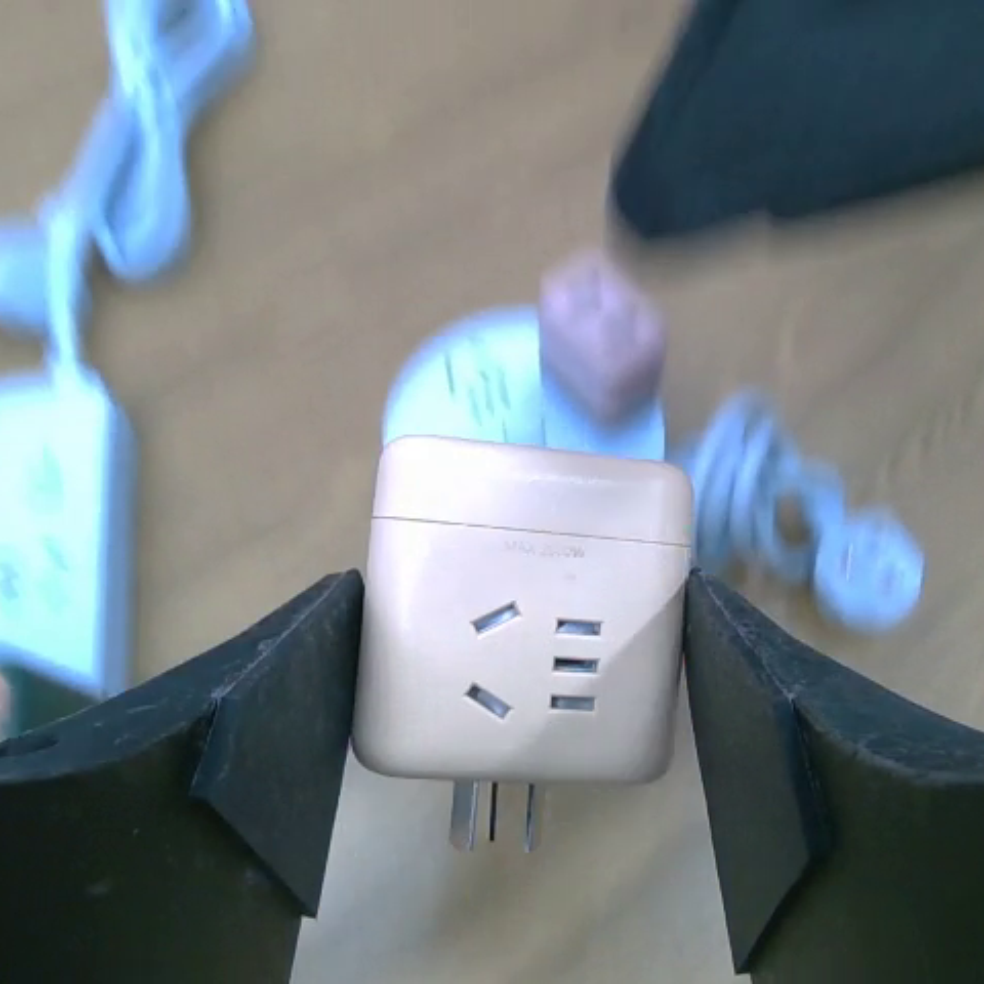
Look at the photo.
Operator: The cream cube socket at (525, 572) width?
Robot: Close to 5.4 cm.
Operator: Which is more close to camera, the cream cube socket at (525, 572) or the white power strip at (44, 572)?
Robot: The cream cube socket is nearer the lens.
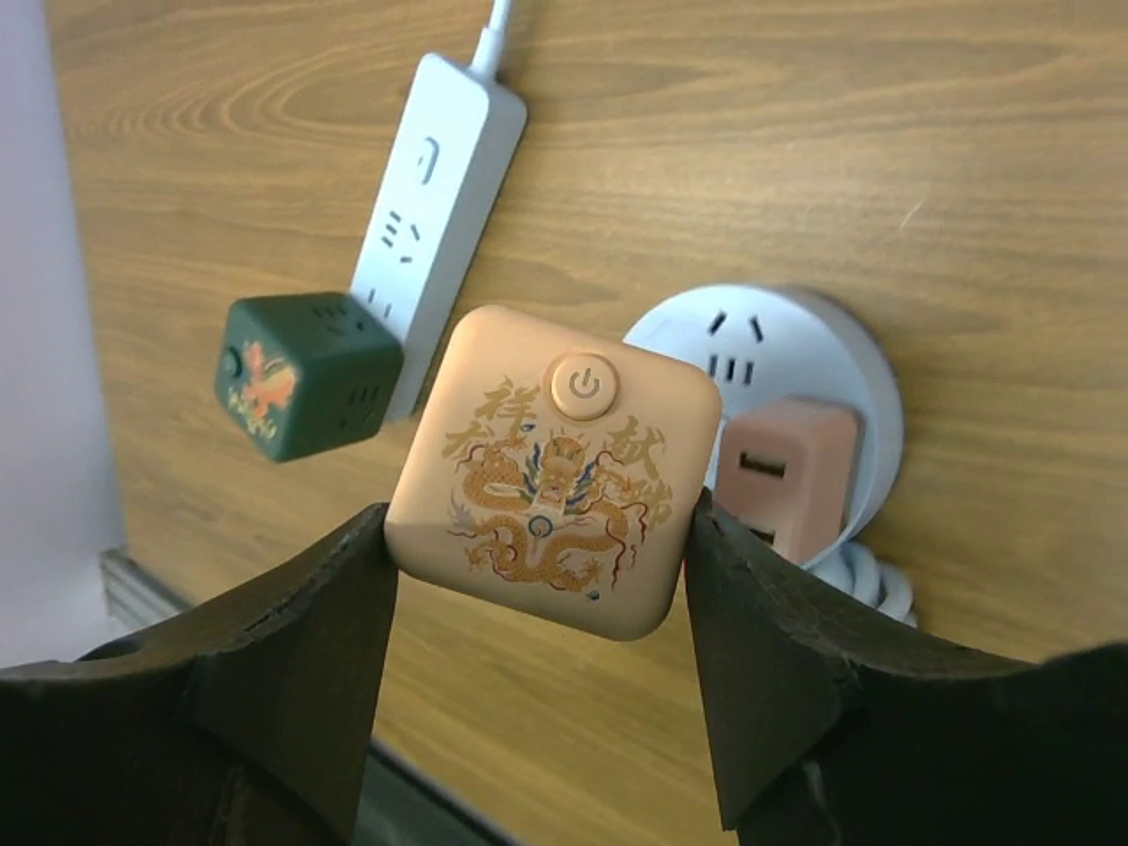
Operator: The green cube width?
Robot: Close to 8.2 cm.
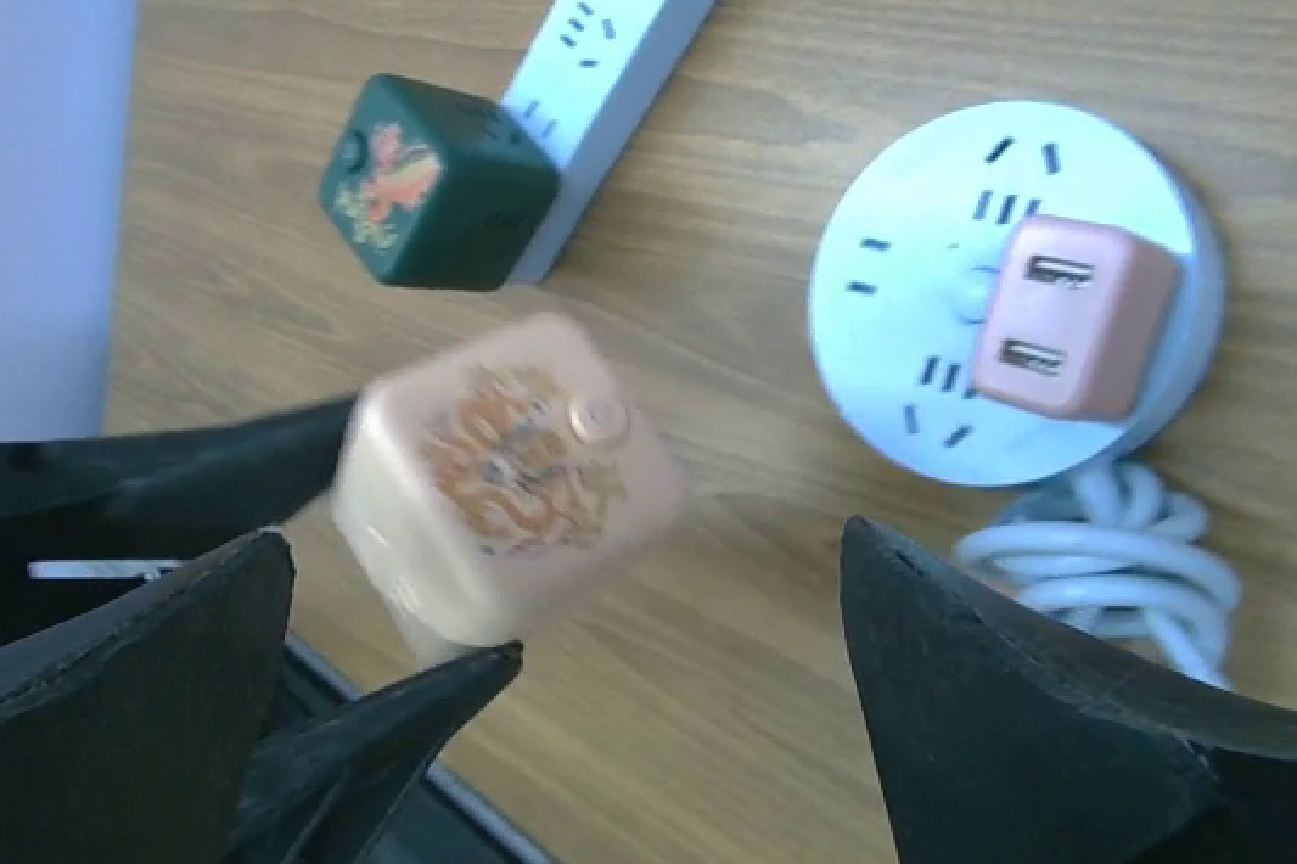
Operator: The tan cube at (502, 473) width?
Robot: Close to 6.6 cm.
